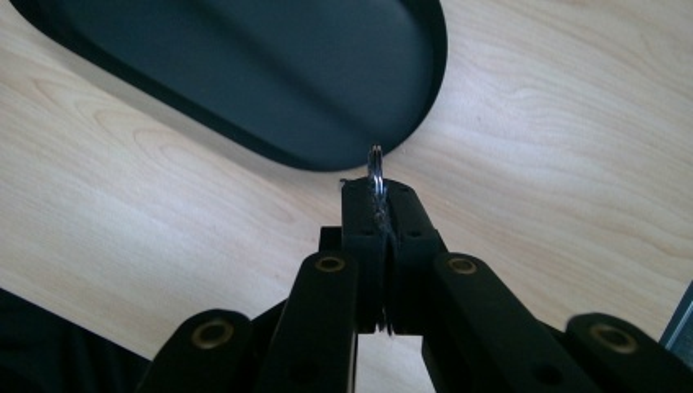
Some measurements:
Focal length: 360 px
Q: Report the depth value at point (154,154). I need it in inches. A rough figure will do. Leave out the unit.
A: 10
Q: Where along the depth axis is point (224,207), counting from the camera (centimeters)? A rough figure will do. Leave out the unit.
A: 25
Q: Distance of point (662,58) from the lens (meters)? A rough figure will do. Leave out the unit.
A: 0.25
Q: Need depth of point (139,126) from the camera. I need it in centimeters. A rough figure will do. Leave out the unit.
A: 24
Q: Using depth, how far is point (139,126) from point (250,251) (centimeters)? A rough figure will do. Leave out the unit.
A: 12
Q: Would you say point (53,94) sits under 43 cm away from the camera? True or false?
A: True.
